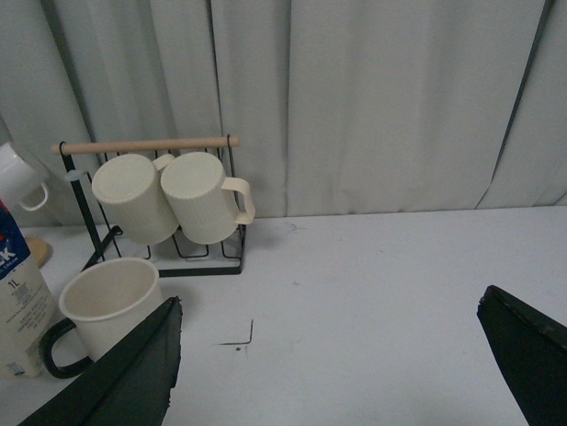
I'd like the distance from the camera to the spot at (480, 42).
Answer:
Approximately 47.8 centimeters
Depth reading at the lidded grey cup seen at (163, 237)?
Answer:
No lidded grey cup visible
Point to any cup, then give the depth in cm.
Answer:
(107, 301), 41.3 centimeters
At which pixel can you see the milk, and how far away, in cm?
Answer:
(16, 295), 35.9 centimeters
